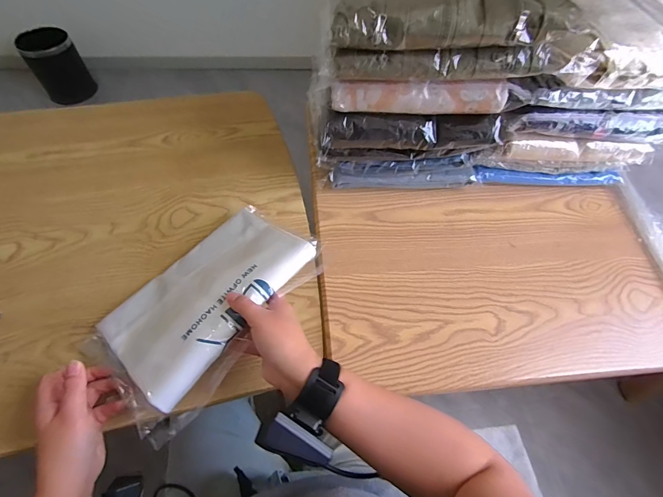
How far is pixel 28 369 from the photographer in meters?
0.417

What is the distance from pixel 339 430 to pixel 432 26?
0.427 m

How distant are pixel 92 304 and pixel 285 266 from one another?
270mm

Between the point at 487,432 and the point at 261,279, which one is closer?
the point at 261,279

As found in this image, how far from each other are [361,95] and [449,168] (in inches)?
8.11

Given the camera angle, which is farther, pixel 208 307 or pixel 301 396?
pixel 208 307

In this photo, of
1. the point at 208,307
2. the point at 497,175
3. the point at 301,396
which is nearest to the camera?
the point at 301,396

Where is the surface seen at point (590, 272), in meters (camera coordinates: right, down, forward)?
(0.410, 0.038, 0.540)

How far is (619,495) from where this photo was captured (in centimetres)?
111.4

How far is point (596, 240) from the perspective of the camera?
1.892ft

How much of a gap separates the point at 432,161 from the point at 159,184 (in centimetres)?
45.6

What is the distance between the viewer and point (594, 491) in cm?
103.1

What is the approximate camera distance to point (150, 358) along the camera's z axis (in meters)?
0.367

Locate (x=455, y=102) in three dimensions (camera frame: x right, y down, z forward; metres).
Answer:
(0.163, -0.191, 0.447)

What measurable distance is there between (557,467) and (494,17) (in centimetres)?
129.3

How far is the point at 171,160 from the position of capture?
61.1 centimetres

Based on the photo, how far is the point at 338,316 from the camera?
46.7cm

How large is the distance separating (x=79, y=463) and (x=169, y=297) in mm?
179

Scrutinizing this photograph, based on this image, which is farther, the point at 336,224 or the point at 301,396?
the point at 336,224

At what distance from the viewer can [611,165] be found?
60.7 centimetres

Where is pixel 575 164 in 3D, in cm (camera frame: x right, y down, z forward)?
(42.2, -14.5, 58.9)

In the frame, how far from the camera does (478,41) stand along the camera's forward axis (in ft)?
1.238

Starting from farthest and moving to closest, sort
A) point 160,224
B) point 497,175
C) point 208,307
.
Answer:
point 497,175
point 160,224
point 208,307
